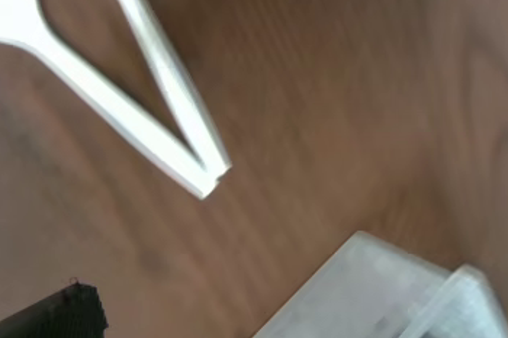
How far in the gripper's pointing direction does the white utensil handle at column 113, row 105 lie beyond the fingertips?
To be level with the white utensil handle at column 113, row 105, the gripper must still advance 122 millimetres.

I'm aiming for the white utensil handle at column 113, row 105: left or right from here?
In the photo, the white utensil handle at column 113, row 105 is found to the left of the gripper.

